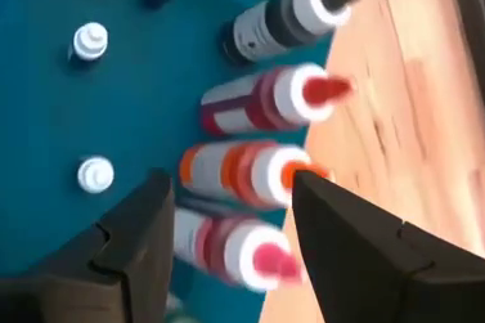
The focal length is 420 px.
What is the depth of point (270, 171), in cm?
18.9
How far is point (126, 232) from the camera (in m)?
0.071
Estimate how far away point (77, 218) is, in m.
0.246
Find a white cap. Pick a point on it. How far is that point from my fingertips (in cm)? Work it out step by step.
Where the fingertips would meet: at (235, 185), depth ≈ 10.9 cm
White cap: at (97, 167), depth ≈ 23.6 cm
Forward = object depth − fingertip depth = 23.6 − 10.9 = 12.7 cm
Right of the fingertips ≈ -6.6 cm
Down from the fingertips ≈ 1.2 cm
Total distance = √(forward² + right² + down²) = √(12.7² + (-6.6)² + 1.2²) = 14.4 cm
